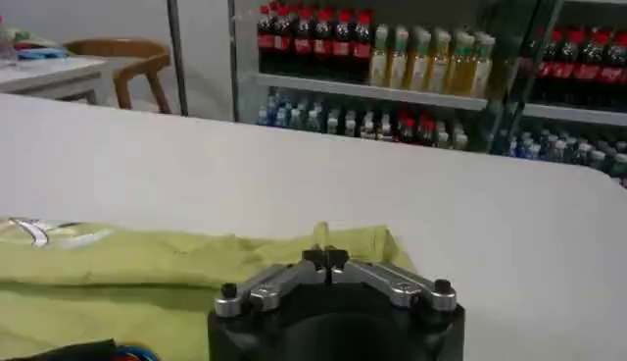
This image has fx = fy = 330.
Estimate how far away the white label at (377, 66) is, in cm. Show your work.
Physical span ≈ 10.8 cm
Edges: (375, 85), (379, 54)
Span in the image = √((379 − 375)² + (85 − 54)²) = 31 px
Depth = focal length × physical span ÷ span in the image = 330 × 10.8 ÷ 31 = 115.0 cm
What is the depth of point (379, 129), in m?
1.32
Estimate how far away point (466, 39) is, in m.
1.10
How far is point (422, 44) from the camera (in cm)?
112.3
